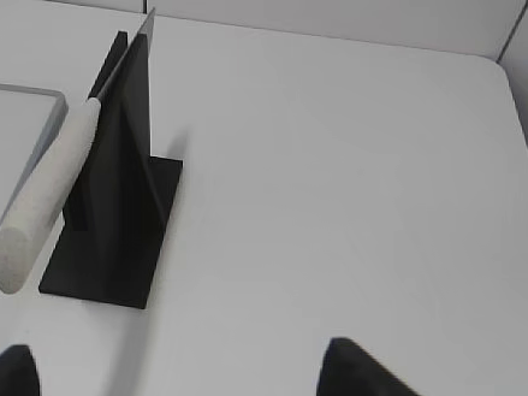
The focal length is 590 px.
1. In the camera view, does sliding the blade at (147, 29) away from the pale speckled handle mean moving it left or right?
Right.
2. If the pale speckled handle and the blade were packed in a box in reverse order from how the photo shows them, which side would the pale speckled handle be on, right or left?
Right.
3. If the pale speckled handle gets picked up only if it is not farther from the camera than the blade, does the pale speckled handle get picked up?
Yes.
